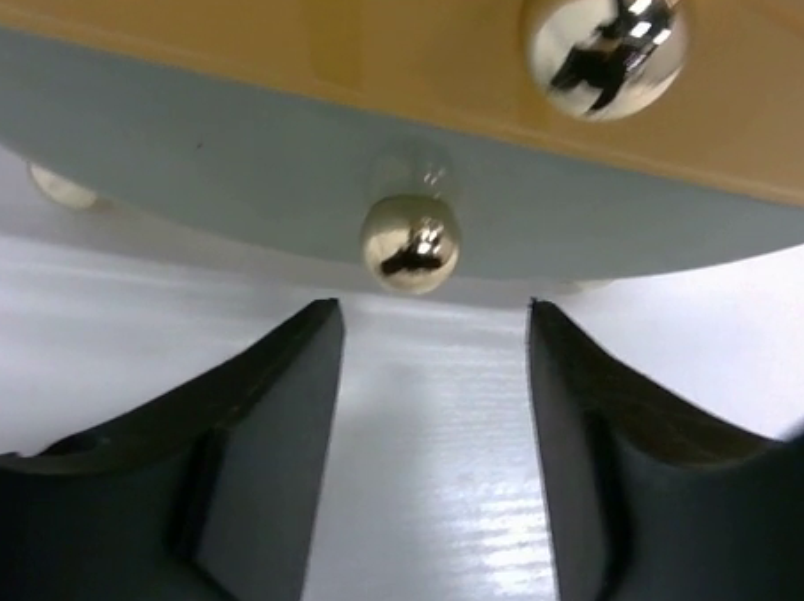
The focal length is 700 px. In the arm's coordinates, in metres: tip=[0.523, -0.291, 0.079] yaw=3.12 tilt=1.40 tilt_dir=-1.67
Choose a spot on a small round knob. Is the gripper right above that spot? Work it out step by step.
Small round knob: at (410, 233)
Where the gripper would land: (427, 319)
Gap right in the image ≈ -0.005 m
Gap up in the image ≈ 0.018 m
Image right, in the arm's axes = (cos(yaw), sin(yaw)) = (cos(3.12), sin(3.12)) = (-1.000, 0.022)
Image up, in the arm's axes = (-sin(yaw), cos(yaw)) = (-0.022, -1.000)
Move = gap right × image right + gap up × image up = -0.005 × (-1.000, 0.022) + 0.018 × (-0.022, -1.000) = (0.005, -0.018) m
Target = tip + move = (0.523, -0.291) + (0.005, -0.018) = (0.528, -0.309) m
Length of the move = √(0.005² + (-0.018)²) = 0.019 m
Lined up (within 0.02 m)? 0.019 < 0.02, so yes
